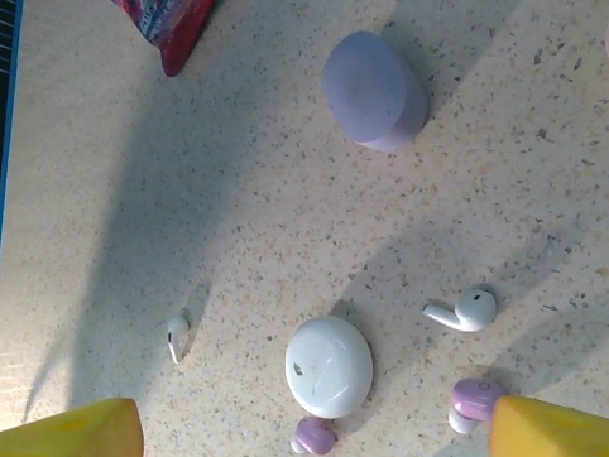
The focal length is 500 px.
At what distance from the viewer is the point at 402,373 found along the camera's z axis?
22.8 centimetres

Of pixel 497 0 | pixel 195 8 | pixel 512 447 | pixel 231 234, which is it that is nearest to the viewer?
pixel 512 447

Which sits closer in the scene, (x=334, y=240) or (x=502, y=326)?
(x=502, y=326)

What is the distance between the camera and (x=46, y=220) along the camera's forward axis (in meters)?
0.568

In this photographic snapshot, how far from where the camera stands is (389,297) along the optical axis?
0.237 meters

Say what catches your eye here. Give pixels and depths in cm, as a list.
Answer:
- closed lilac case (373, 90): 22.4 cm
- white earbud (461, 311): 19.9 cm
- lilac bud (315, 434): 24.6 cm
- round white case (329, 365): 23.2 cm

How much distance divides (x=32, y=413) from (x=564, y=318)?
22.30 inches

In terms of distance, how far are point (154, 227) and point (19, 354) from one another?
33.4 centimetres

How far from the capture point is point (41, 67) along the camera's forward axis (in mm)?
632

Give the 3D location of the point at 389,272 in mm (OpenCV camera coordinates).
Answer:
(41, 21, 239)

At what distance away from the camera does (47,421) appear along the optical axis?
8.0 centimetres

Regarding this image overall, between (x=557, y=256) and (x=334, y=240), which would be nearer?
(x=557, y=256)

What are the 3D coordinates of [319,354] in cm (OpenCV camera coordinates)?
(0.7, 6.1, 23.7)

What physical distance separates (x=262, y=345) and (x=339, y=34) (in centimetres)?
18.5

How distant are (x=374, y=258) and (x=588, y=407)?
4.33 inches

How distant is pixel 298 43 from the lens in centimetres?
29.9

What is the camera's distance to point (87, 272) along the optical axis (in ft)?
1.560

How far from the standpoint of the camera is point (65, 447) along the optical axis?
7.0 cm
